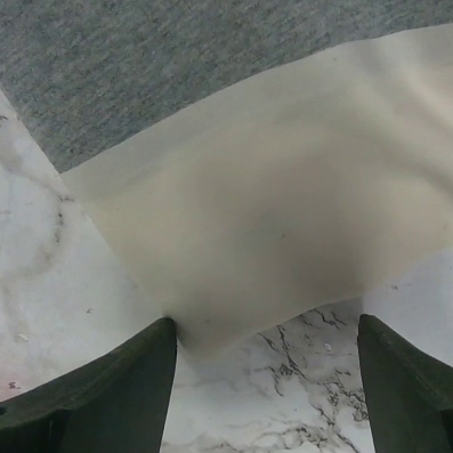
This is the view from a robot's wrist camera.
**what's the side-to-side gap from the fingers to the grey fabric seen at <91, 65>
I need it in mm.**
43 millimetres left.

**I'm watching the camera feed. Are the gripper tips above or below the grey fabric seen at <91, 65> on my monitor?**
Below.

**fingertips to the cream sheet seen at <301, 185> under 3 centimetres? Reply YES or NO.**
NO.

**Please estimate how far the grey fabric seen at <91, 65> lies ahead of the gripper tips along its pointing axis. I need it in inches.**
1.3 inches.

